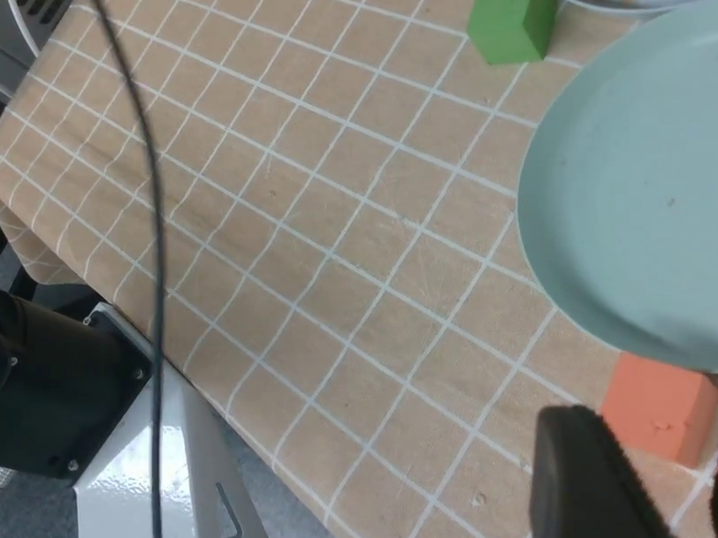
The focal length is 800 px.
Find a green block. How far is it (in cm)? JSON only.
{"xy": [516, 5], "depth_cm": 43.7}
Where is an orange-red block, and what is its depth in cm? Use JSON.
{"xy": [661, 398], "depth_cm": 32.6}
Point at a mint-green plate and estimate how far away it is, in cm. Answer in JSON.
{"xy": [701, 182], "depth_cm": 38.0}
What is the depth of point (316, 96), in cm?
54.7
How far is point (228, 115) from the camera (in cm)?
58.9
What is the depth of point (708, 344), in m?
0.353
